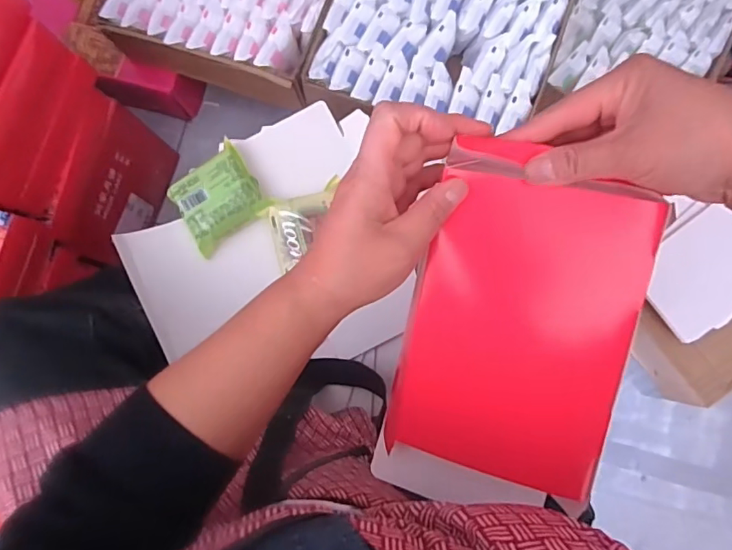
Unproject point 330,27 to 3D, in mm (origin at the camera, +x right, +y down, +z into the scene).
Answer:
(-49, -337, 698)

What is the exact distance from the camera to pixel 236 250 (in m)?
0.612

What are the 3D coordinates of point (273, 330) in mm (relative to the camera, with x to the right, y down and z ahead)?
(-52, 31, 284)

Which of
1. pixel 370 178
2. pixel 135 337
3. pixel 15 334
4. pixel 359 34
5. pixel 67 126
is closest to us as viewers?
pixel 370 178

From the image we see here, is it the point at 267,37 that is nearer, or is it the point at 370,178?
the point at 370,178

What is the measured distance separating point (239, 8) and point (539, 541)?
733mm

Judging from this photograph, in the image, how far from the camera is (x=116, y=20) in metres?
0.726

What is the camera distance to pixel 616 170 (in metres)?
0.267

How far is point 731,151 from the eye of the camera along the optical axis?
24.0 centimetres

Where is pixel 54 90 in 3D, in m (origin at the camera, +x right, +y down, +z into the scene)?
(-0.356, -0.211, 0.586)

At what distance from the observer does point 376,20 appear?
0.701 metres

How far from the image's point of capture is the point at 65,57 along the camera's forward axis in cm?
58.6

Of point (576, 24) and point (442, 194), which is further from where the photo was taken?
point (576, 24)

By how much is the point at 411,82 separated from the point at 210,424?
21.56 inches

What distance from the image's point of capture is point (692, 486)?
80.7cm

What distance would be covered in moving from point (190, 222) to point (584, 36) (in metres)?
0.650

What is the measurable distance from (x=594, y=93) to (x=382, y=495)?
28.8 cm

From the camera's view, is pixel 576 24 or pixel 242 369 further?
pixel 576 24

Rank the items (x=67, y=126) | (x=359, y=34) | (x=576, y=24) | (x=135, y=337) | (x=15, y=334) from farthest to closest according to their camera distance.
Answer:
1. (x=576, y=24)
2. (x=359, y=34)
3. (x=67, y=126)
4. (x=135, y=337)
5. (x=15, y=334)

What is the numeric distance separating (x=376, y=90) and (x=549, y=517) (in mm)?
574

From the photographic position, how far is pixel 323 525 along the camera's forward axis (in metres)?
0.193

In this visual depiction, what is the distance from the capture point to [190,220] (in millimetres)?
598

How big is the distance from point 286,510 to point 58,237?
0.547 m
